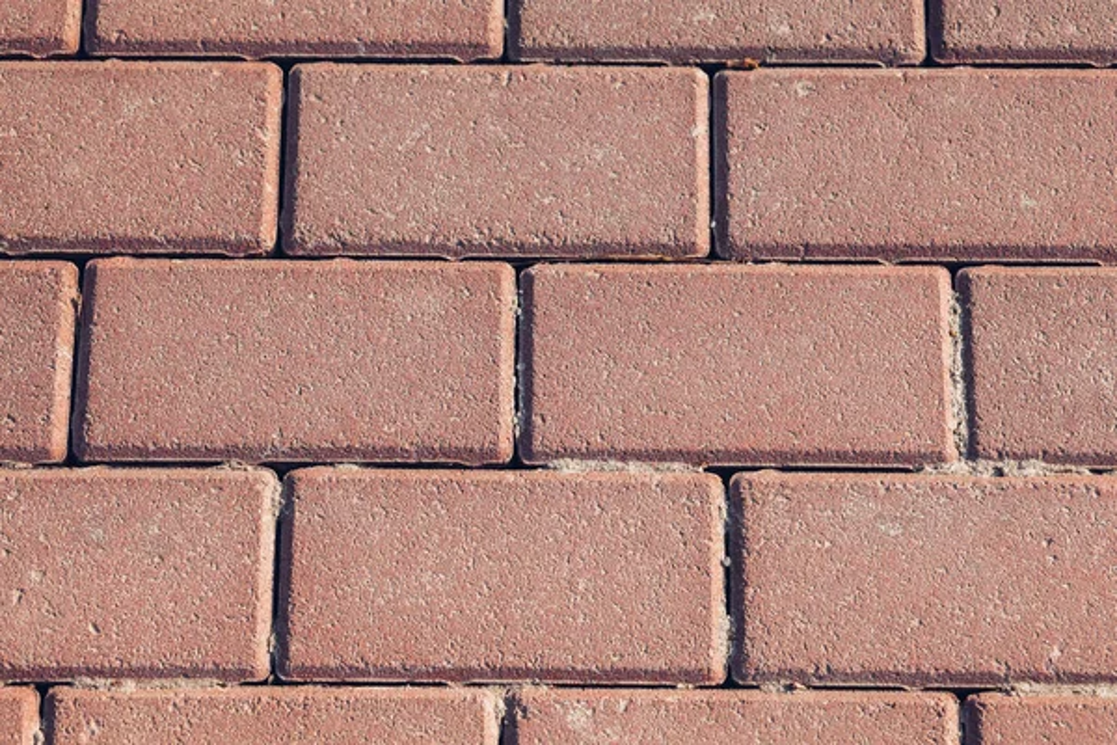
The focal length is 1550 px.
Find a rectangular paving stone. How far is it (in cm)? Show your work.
Pixel: (503, 576)
Edges: (283, 576), (719, 580)
Span in pixels = √((719 − 283)² + (580 − 576)²) = 436 px
Actual span ≈ 19.8 cm
Depth = focal length × actual span ÷ span in pixels = 1550 × 19.8 ÷ 436 = 70.4 cm
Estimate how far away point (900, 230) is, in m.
0.720
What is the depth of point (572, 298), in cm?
71.6
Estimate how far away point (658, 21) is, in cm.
73.2
